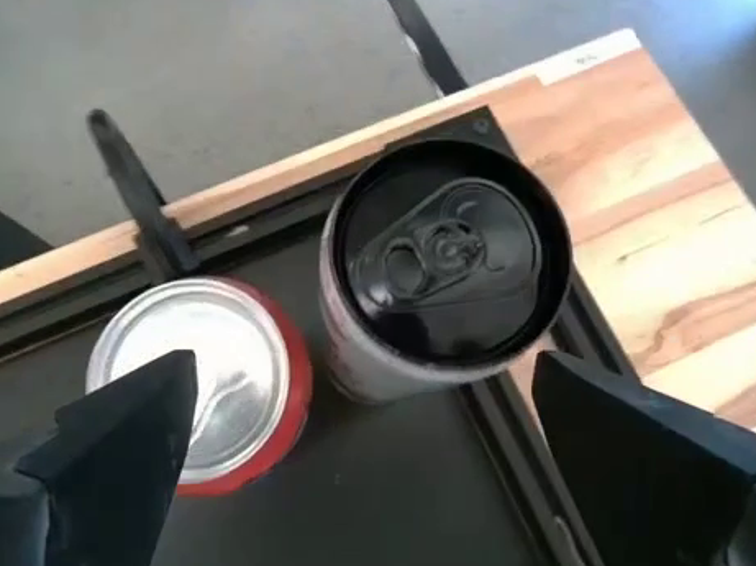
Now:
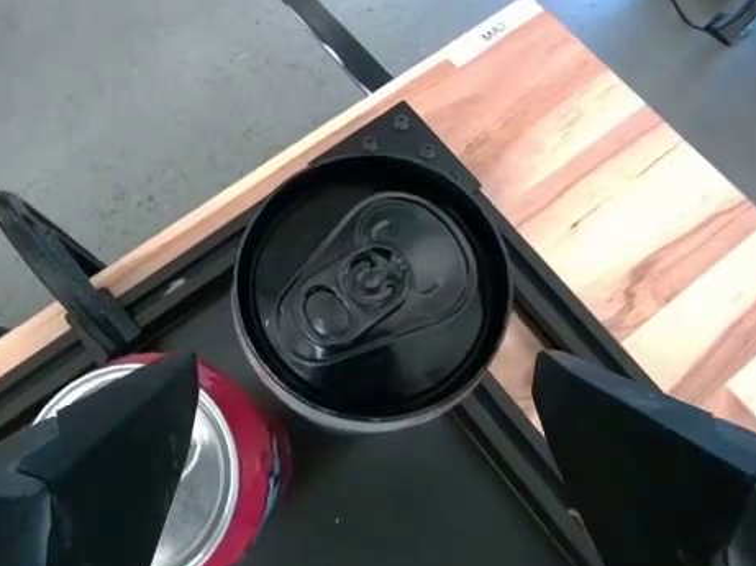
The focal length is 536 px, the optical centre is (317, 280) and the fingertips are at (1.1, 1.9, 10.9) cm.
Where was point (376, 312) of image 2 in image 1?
[447, 277]
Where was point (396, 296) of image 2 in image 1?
[467, 267]
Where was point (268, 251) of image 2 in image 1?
[362, 205]
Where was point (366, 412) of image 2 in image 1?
[423, 357]
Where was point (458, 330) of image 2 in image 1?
[514, 309]
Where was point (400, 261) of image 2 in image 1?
[478, 239]
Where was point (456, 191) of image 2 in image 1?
[541, 189]
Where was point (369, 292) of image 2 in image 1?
[446, 259]
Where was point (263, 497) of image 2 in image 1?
[296, 428]
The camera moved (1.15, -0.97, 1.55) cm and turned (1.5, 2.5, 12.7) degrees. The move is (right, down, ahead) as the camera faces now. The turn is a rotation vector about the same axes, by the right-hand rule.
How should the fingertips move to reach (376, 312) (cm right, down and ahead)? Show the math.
In image 1: (447, 277)
Lens distortion: small
Without the rotation = (447, 277) rotated by (-1.5, -2.5, -12.7) degrees = (420, 265)
Parallax in y = 265 - 312 = -47 px
Pixels from centre = 265 - 280 = -15 px
Depth = (focal length * move down - pixels from centre * move ahead) / parallax = (536 * (-0.97) - (-15) * 1.55) / (-47) = (-519.92 - (-23.25)) / (-47) = -496.67 / (-47) = 10.6 cm
Right of the camera = (x - centre x) * depth / focal length = (376 - 317) * 10.6 / 536 = 1.2 cm
Down from the camera = (y - centre y) * depth / focal length = (312 - 280) * 10.6 / 536 = 0.6 cm
Offset = (right, down, depth) - fingertips = (1.2, 0.6, 10.6) - (1.1, 1.9, 10.9) = (0.1, -1.3, -0.3) cm
Between the fingers? maybe
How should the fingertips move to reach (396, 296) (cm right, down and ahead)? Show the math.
In image 1: (467, 267)
Lens distortion: small
Without the rotation = (467, 267) rotated by (-1.5, -2.5, -12.7) degrees = (437, 251)
Parallax in y = 251 - 296 = -45 px
Pixels from centre = 251 - 280 = -29 px
Depth = (focal length * move down - pixels from centre * move ahead) / parallax = (536 * (-0.97) - (-29) * 1.55) / (-45) = (-519.92 - (-44.95)) / (-45) = -474.97 / (-45) = 10.6 cm
Right of the camera = (x - centre x) * depth / focal length = (396 - 317) * 10.6 / 536 = 1.6 cm
Down from the camera = (y - centre y) * depth / focal length = (296 - 280) * 10.6 / 536 = 0.3 cm
Offset = (right, down, depth) - fingertips = (1.6, 0.3, 10.6) - (1.1, 1.9, 10.9) = (0.5, -1.6, -0.3) cm
Between the fingers? maybe
